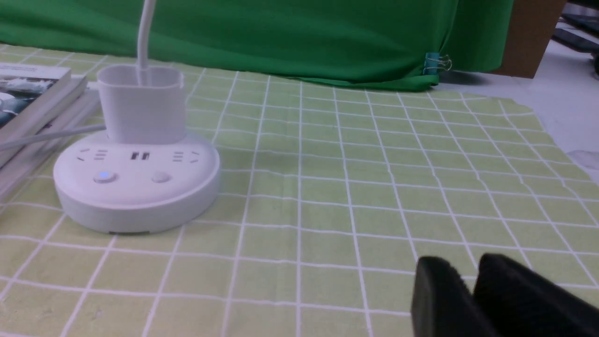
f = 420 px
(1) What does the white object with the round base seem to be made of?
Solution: It seems to be made of smooth, hard plastic.
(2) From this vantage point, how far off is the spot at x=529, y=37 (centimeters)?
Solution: 75.0 cm
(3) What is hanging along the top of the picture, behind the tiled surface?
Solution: Green cloth or curtain
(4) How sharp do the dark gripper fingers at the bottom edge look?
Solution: Blurry and out of focus
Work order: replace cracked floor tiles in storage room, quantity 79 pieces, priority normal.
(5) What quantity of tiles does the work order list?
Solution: 79 pieces
